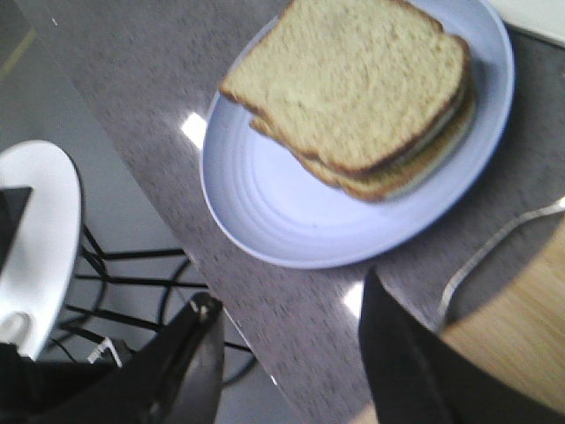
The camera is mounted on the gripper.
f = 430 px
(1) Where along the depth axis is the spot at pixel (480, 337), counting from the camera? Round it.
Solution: 21 centimeters.
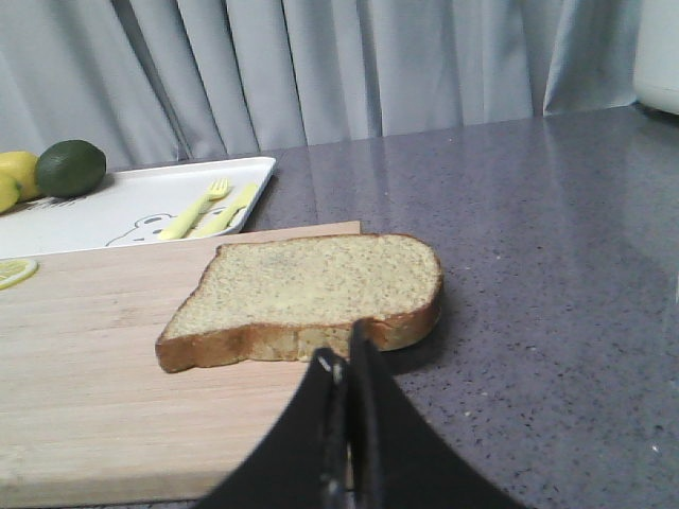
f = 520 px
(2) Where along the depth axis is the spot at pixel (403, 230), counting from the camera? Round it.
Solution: 43 centimeters.
